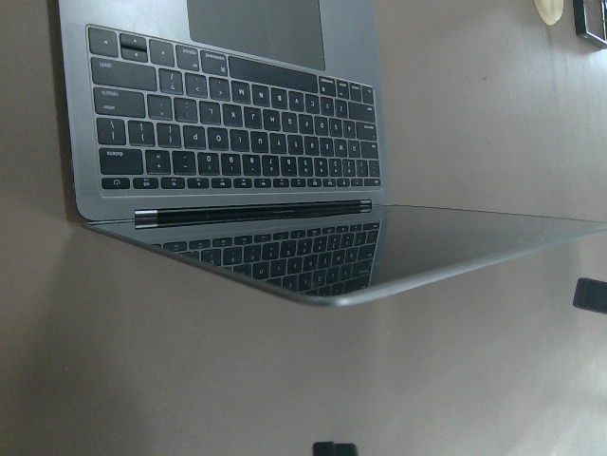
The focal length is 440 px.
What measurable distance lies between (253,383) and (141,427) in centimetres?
9.0

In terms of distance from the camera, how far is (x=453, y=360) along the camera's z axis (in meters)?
0.548

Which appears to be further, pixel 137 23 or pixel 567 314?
pixel 567 314

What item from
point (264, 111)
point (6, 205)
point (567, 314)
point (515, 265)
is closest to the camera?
point (6, 205)

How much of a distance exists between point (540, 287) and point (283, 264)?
721 mm

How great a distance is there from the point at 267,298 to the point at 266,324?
2.1cm

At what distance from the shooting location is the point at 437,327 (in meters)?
0.527

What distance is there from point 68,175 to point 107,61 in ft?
0.249

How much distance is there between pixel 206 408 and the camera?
0.320m

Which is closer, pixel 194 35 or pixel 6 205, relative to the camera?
pixel 6 205

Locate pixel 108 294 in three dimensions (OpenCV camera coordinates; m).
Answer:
(-0.124, 0.041, 0.279)

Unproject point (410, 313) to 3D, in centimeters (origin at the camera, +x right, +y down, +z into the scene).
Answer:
(11.8, 9.3, 49.2)

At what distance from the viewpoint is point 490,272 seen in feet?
2.047

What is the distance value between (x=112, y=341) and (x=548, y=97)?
0.845 m

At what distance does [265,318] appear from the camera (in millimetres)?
359

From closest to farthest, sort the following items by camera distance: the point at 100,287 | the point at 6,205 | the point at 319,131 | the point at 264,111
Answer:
1. the point at 6,205
2. the point at 100,287
3. the point at 264,111
4. the point at 319,131

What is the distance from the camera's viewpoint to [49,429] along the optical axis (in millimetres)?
254

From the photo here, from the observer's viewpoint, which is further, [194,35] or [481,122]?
[481,122]

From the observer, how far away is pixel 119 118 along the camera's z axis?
11.05 inches

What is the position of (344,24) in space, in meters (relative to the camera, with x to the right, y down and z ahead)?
(0.040, -0.200, 0.428)

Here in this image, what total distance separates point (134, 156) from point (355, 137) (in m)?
0.220

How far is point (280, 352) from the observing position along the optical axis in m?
0.368

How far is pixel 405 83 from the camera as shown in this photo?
508 mm
